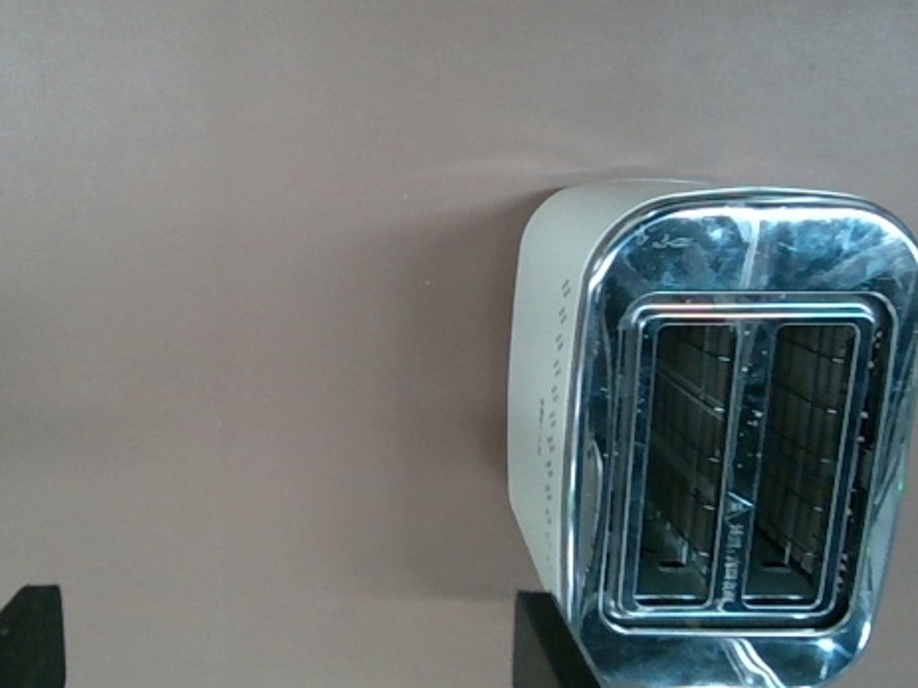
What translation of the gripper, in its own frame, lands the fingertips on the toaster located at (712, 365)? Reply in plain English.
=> Should be 18.4 centimetres to the right, 2.0 centimetres up and 19.5 centimetres forward.
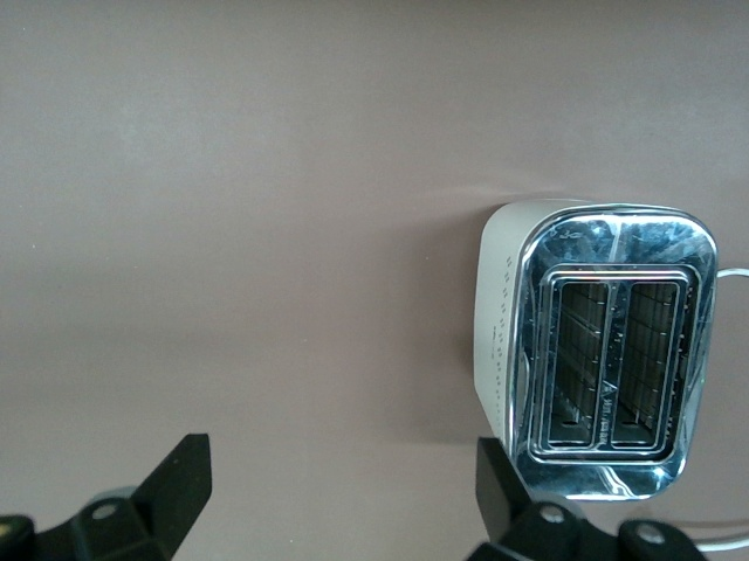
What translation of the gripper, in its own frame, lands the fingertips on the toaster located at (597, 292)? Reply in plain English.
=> Should be 18.6 centimetres to the right, 3.0 centimetres up and 19.4 centimetres forward.
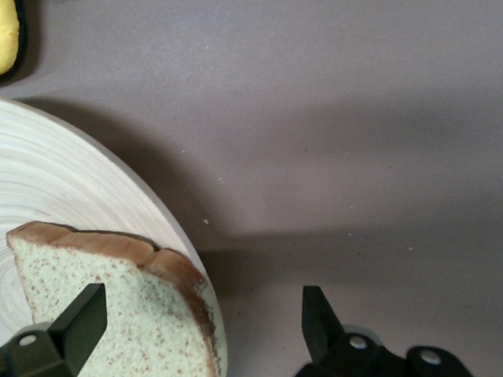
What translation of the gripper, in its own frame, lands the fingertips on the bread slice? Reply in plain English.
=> Should be 2.4 centimetres to the left, 2.8 centimetres down and 1.2 centimetres forward.
